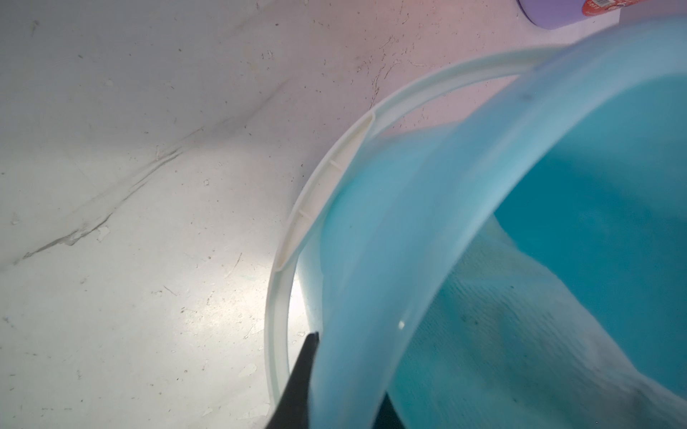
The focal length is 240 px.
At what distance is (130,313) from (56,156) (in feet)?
0.379

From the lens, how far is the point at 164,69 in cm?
17.4

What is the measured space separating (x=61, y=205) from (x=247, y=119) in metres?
0.136

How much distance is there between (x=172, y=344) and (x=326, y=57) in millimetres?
270

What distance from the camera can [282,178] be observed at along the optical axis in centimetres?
21.8

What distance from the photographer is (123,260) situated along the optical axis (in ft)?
0.595

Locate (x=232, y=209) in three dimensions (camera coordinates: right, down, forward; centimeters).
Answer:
(-9.2, -0.2, 20.6)

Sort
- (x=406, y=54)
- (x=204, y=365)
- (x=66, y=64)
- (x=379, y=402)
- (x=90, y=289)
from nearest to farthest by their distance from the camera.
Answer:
(x=379, y=402) → (x=66, y=64) → (x=90, y=289) → (x=204, y=365) → (x=406, y=54)

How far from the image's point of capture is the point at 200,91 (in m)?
0.184

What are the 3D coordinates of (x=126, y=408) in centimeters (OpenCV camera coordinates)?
(-17.5, 15.2, 19.7)

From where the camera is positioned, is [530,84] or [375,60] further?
[375,60]

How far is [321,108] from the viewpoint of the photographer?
0.222 metres

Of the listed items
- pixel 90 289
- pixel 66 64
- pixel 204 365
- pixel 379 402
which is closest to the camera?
pixel 379 402

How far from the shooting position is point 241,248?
213 mm

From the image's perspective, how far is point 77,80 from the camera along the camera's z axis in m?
0.157

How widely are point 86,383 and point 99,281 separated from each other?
7.7cm

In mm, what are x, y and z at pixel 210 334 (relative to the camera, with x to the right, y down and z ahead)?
(-115, 102, 214)

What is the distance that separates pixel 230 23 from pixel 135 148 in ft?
0.372

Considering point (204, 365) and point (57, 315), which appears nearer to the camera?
point (57, 315)

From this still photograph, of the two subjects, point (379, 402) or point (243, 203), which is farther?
point (243, 203)

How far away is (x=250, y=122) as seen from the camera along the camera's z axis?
0.201 metres

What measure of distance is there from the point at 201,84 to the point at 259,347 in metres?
0.222

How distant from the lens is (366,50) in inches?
9.09
